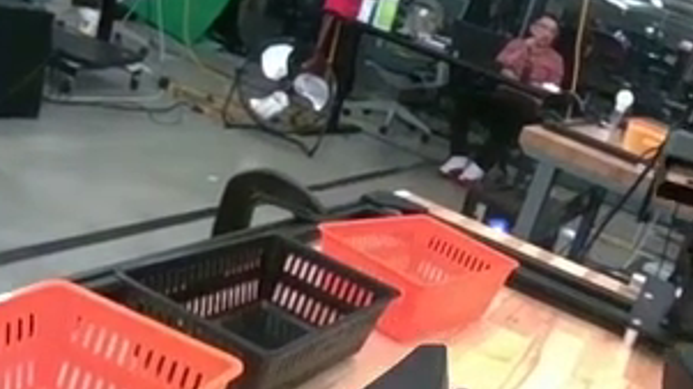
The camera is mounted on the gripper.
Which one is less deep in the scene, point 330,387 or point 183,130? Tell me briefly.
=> It looks like point 330,387 is nearer.
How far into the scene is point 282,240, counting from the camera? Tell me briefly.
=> The depth is 57 centimeters.
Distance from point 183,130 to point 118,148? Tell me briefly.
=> I get 64 centimeters.
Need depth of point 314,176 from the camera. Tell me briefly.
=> 418 centimeters from the camera.
